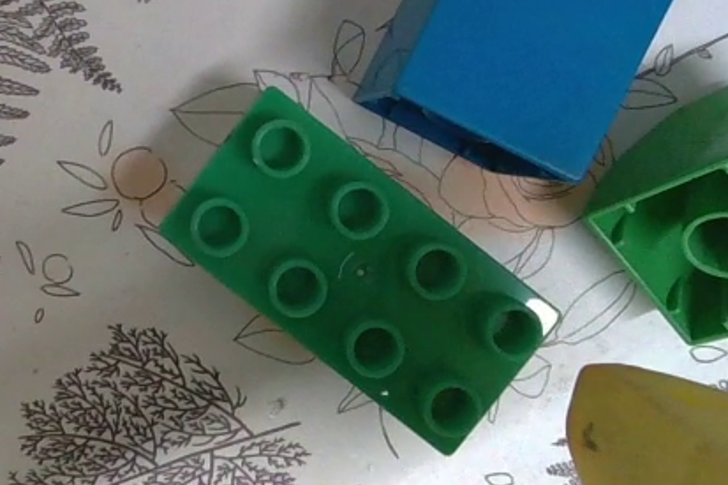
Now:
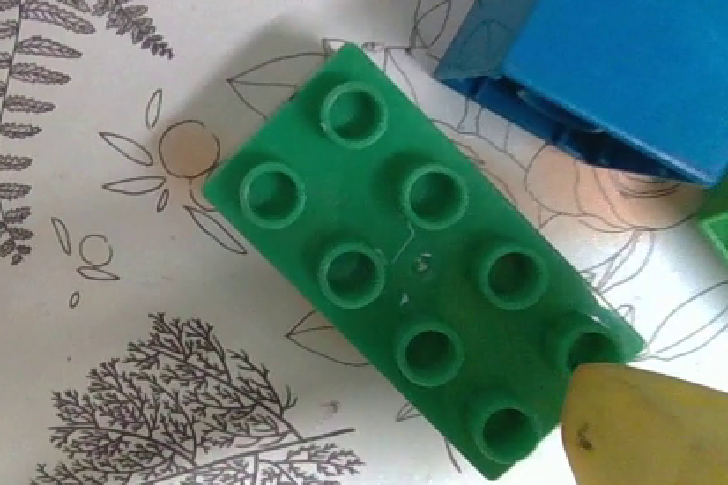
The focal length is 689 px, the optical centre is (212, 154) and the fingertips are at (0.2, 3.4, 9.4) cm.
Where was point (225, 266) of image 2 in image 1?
[174, 277]
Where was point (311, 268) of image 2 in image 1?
[261, 286]
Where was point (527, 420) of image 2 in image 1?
[469, 398]
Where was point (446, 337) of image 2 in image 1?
[388, 332]
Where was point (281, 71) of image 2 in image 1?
[219, 100]
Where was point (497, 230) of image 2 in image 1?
[419, 231]
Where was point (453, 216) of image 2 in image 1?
[378, 225]
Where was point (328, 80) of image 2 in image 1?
[256, 120]
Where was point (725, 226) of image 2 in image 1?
[608, 221]
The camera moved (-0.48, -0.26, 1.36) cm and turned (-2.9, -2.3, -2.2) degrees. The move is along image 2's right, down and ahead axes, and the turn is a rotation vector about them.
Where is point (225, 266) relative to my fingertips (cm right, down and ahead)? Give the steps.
In image 1: (174, 277)
Lens distortion: small
Without the rotation = (174, 277) rotated by (2.9, 2.3, 2.2) degrees = (198, 240)
Disparity in x = 198 - 225 = -27 px
Pixels from centre = 198 - 212 = -14 px
Depth = (focal length · move right - pixels from centre · move ahead) / disparity = (689 · (-0.48) - (-14) · 1.36) / (-27) = (-330.72 - (-19.04)) / (-27) = -311.68 / (-27) = 11.5 cm
Right of the camera = (x - centre x) · depth / focal length = (225 - 212) · 11.5 / 689 = 0.2 cm
Down from the camera = (y - centre y) · depth / focal length = (266 - 154) · 11.5 / 689 = 1.9 cm
Offset = (right, down, depth) - fingertips = (0.2, 1.9, 11.5) - (0.2, 3.4, 9.4) = (0.0, -1.5, 2.1) cm
Would the fingertips close on that exact spot? no
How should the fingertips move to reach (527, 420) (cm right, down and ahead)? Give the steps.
In image 1: (469, 398)
Lens distortion: small
Without the rotation = (469, 398) rotated by (2.9, 2.3, 2.2) degrees = (487, 373)
Disparity in y = 373 - 420 = -47 px
Pixels from centre = 373 - 154 = 219 px
Depth = (focal length · move down - pixels from centre · move ahead) / disparity = (689 · (-0.26) - 219 · 1.36) / (-47) = (-179.14 - 297.84) / (-47) = -476.98 / (-47) = 10.1 cm
Right of the camera = (x - centre x) · depth / focal length = (527 - 212) · 10.1 / 689 = 4.6 cm
Down from the camera = (y - centre y) · depth / focal length = (420 - 154) · 10.1 / 689 = 3.9 cm
Offset = (right, down, depth) - fingertips = (4.6, 3.9, 10.1) - (0.2, 3.4, 9.4) = (4.4, 0.5, 0.7) cm
Would the fingertips close on that exact spot? maybe
